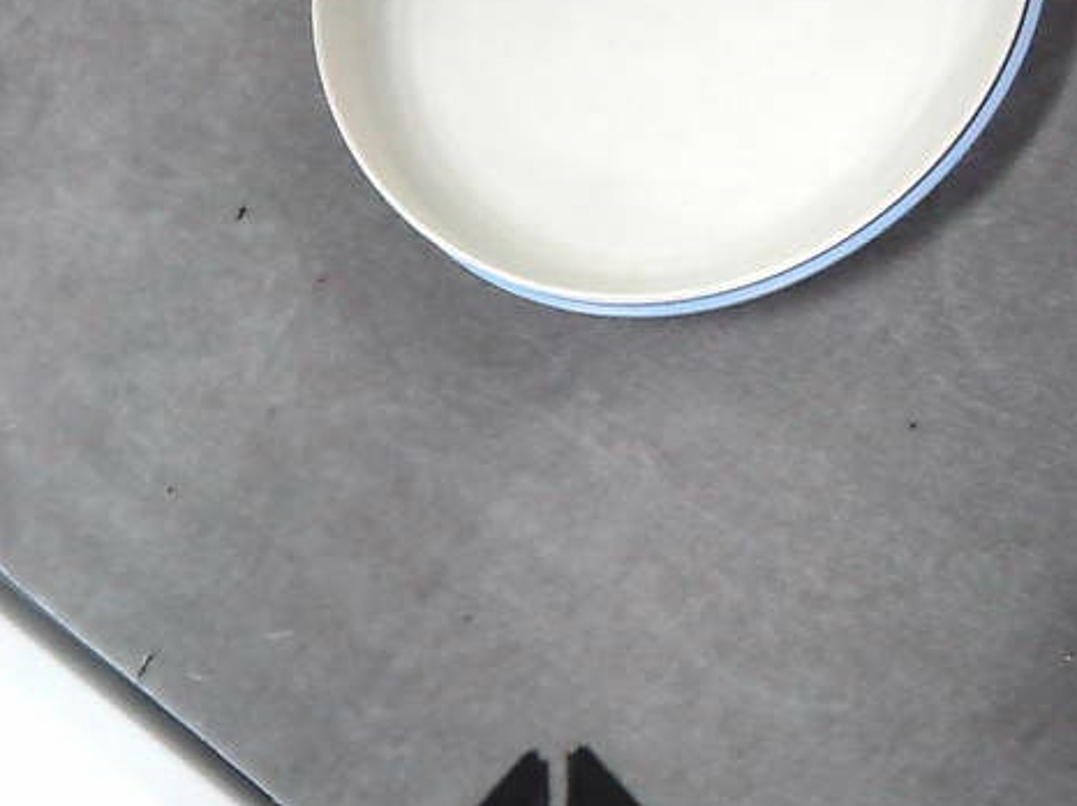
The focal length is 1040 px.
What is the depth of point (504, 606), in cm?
31.3
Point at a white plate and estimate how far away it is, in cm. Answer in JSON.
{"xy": [673, 112], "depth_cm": 32.0}
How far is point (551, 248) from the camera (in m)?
0.32
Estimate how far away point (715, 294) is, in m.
0.28
